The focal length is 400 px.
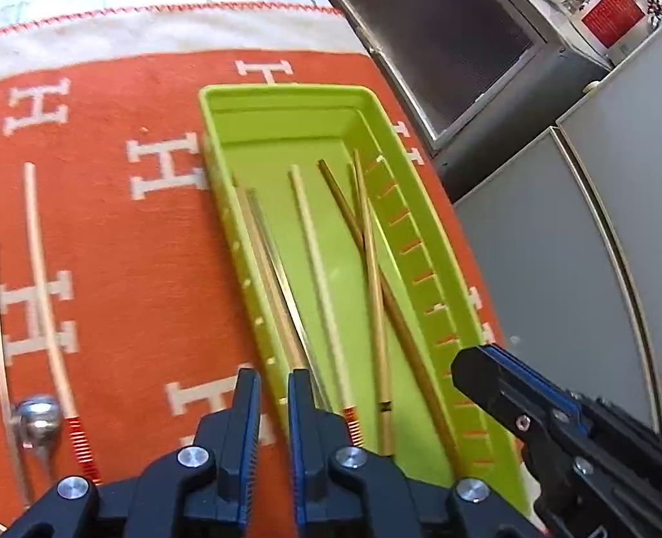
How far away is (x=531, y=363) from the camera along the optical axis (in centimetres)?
59.4

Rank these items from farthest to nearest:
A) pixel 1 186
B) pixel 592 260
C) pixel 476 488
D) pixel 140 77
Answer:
pixel 592 260 → pixel 140 77 → pixel 1 186 → pixel 476 488

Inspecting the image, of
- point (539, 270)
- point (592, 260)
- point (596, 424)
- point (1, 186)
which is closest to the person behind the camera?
point (596, 424)

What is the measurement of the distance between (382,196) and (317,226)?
49 millimetres

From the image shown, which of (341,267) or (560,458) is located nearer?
(560,458)

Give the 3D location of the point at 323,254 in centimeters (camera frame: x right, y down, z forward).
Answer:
(-0.5, -0.9, 23.8)

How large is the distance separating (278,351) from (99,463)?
0.346 feet

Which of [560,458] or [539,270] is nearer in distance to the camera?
[560,458]

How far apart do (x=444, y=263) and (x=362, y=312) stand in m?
0.057

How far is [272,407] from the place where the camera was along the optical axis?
195mm

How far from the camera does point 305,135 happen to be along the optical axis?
0.853 feet

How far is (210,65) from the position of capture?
0.853 ft

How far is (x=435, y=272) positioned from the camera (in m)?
0.230

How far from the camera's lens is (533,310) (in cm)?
58.2

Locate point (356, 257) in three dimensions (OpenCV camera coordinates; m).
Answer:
(0.016, -0.007, 0.246)

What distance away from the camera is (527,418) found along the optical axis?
115 mm

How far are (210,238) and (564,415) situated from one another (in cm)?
19.1

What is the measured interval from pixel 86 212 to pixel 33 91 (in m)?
0.114

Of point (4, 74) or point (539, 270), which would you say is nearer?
point (4, 74)

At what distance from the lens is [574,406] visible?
125mm

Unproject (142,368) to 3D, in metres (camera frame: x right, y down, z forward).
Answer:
(-0.092, 0.049, 0.175)

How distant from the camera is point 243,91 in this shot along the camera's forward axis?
0.670ft

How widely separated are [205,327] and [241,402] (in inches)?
4.07
